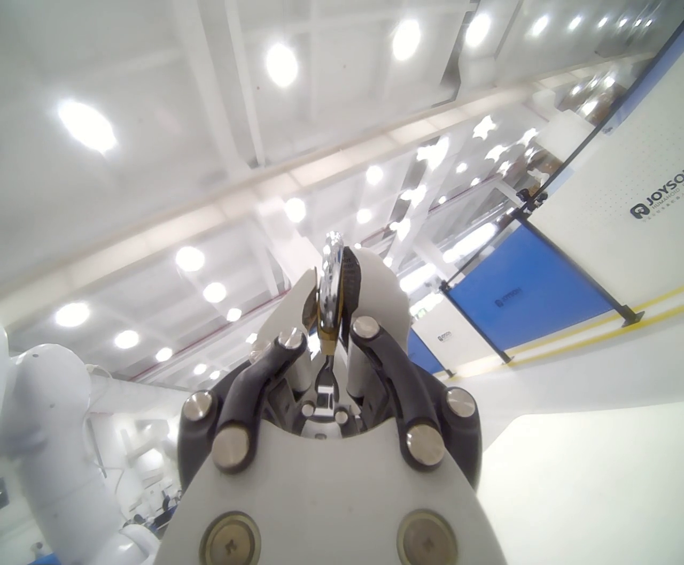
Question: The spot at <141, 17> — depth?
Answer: Around 1896 mm

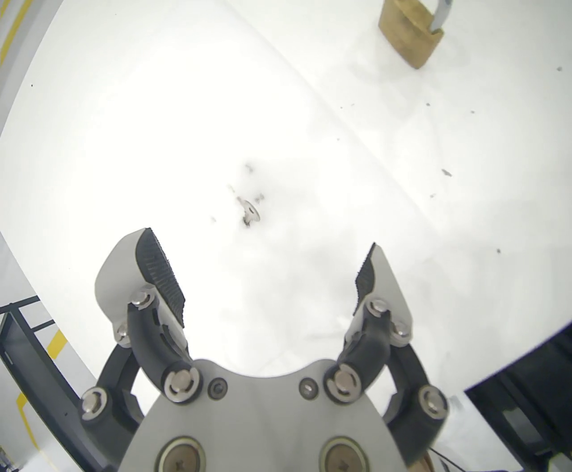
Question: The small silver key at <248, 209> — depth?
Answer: Around 187 mm

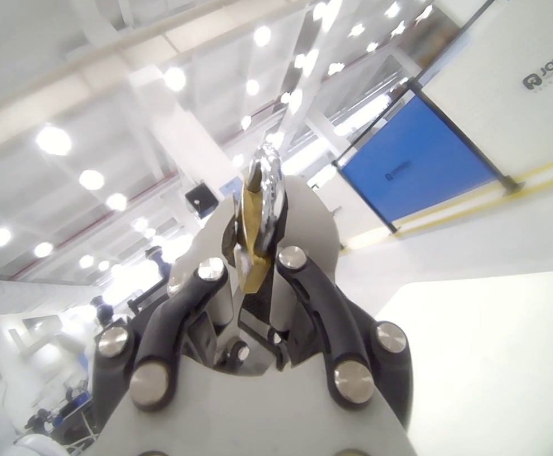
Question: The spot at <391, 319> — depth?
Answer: Around 617 mm

